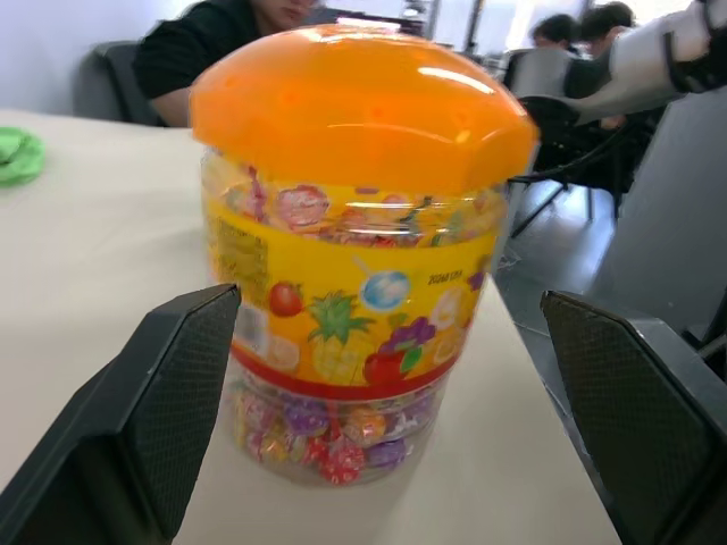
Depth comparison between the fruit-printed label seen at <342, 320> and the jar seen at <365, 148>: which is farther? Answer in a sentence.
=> Looking at the fruit-printed label seen at <342, 320> and the jar seen at <365, 148>, the one further back is the fruit-printed label.
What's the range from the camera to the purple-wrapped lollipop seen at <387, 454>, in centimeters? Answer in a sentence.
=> The z-distance from the camera to the purple-wrapped lollipop seen at <387, 454> is 22.0 cm.
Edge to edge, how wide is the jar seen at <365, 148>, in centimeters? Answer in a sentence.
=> A gripper closing on the jar seen at <365, 148> needs an opening of about 10.7 cm.
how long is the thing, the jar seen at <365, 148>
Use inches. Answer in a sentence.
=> The maximum extent of the jar seen at <365, 148> is roughly 7.5 in.
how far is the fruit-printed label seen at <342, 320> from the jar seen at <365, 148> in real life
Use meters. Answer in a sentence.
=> The Euclidean distance from the jar seen at <365, 148> to the fruit-printed label seen at <342, 320> measures 0.060 m.
